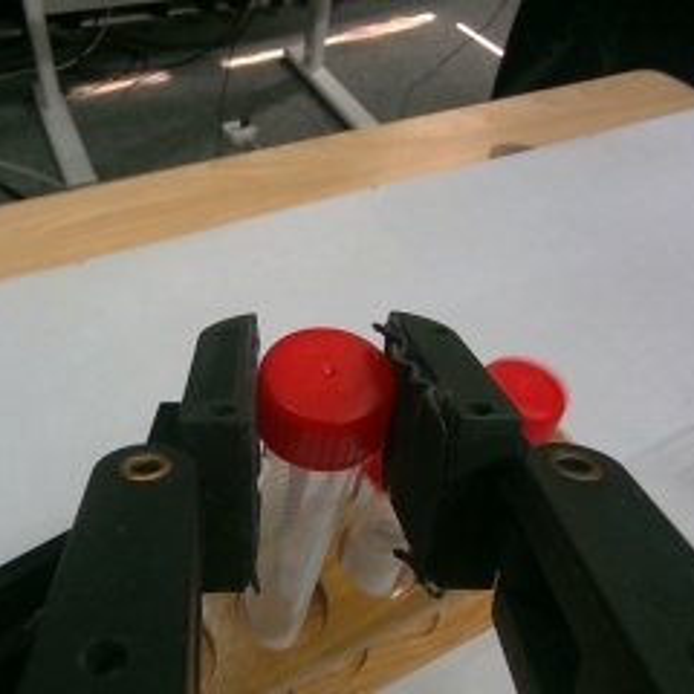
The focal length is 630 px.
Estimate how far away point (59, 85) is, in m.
1.721
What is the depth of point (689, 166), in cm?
46.4
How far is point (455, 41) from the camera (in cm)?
205.0
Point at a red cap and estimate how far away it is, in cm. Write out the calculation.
Pixel: (533, 386)
Edge pixels: (515, 360), (555, 430)
Size in the image = sqrt((555 - 515)^2 + (430 - 360)^2) = 81 px
Real size: about 1.9 cm
Depth = focal length * real size / size in the image = 630 * 1.9 / 81 = 14.8 cm
